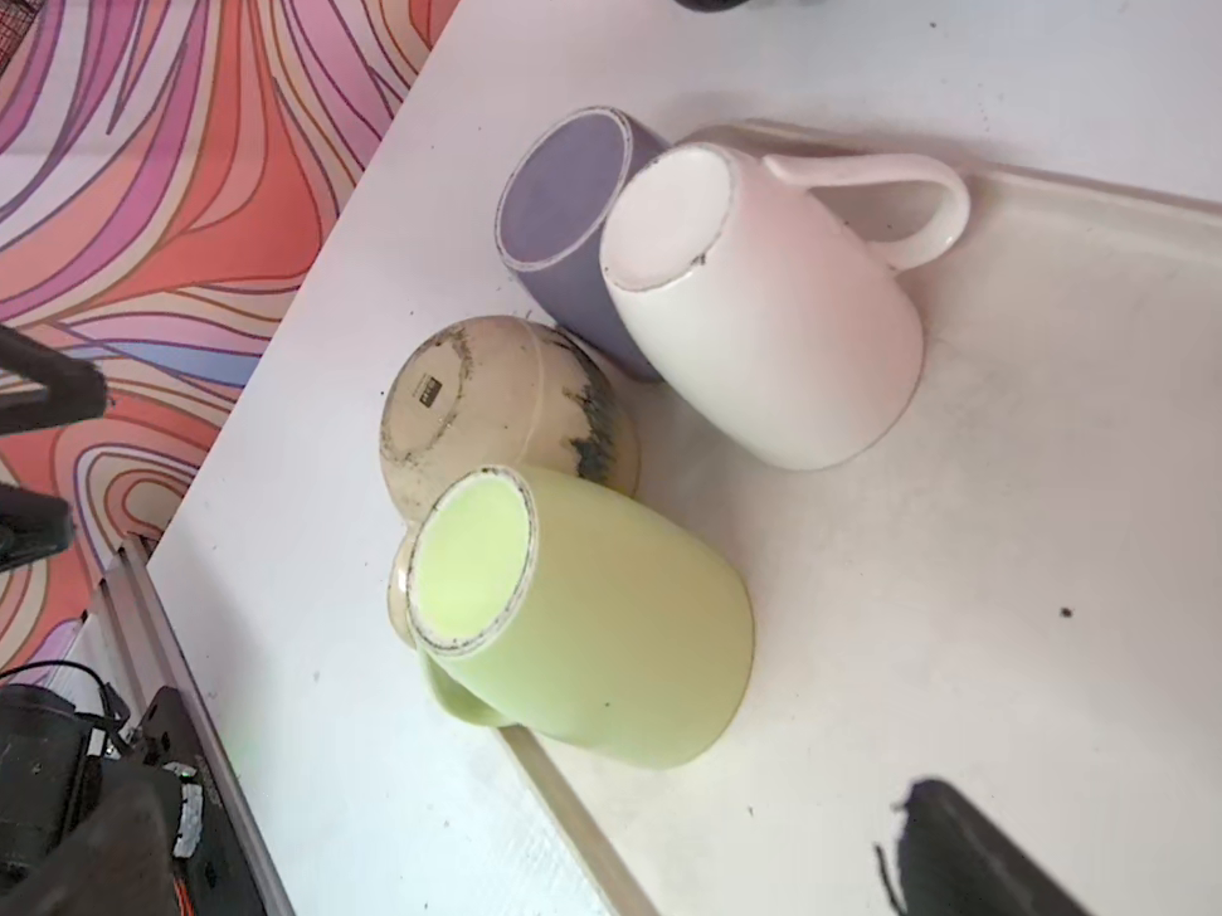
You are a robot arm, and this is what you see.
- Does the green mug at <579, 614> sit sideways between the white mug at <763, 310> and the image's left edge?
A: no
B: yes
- B
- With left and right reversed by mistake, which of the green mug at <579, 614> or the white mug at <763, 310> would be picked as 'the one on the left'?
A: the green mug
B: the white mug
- B
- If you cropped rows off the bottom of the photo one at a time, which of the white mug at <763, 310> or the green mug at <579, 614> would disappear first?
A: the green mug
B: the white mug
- A
